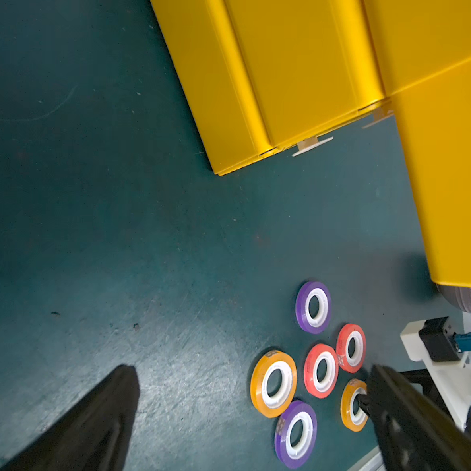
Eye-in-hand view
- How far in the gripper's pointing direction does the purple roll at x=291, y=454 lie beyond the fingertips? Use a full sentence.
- Ignoring sideways offset, the purple roll at x=291, y=454 is ahead of the fingertips along the tool axis by 77 mm.
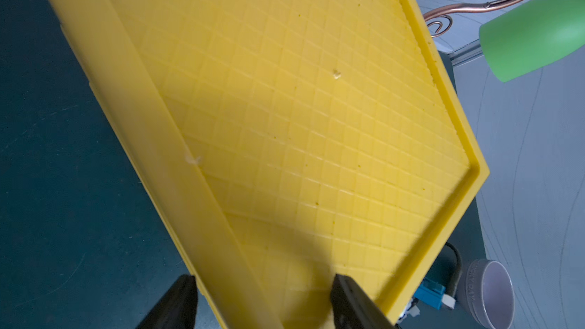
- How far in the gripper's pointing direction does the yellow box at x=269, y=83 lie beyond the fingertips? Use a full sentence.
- Ignoring sideways offset, the yellow box at x=269, y=83 is ahead of the fingertips along the tool axis by 40 mm.
